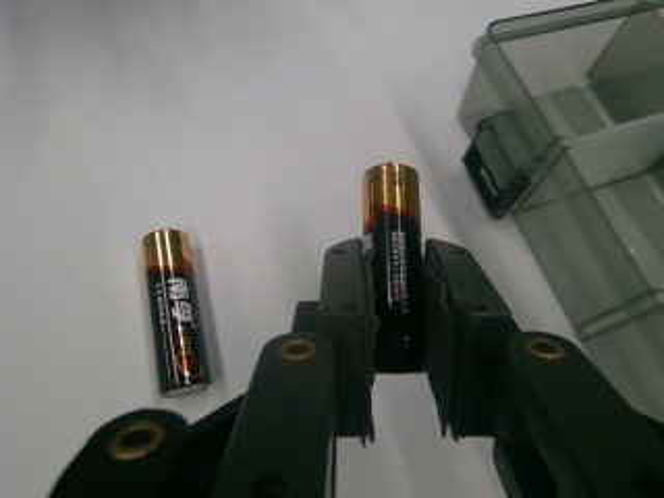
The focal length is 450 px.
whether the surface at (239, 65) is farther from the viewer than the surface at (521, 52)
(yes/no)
yes
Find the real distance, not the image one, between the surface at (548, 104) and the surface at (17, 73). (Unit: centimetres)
That's roughly 21.3 centimeters.
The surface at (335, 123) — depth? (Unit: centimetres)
Estimated at 17.8 centimeters.
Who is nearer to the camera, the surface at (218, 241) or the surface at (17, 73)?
The surface at (218, 241), it seems.
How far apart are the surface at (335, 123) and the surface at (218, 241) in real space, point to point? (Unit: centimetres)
Approximately 6.5 centimeters.
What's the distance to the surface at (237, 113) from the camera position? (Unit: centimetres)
Close to 17.8 centimeters.
